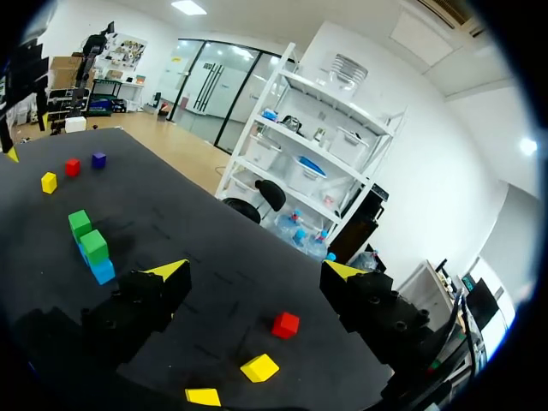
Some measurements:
1. What's the camera's distance to point (164, 86) (centimeters)? Round it. Spell it out.
Three hundred twenty-seven centimetres.
2. In this image, which is closer: point (233, 54) or point (231, 182)?
Point (231, 182).
3. What is the depth value of point (372, 258) (centimeters)? Round it. Spell it out.
One hundred fifty-two centimetres.
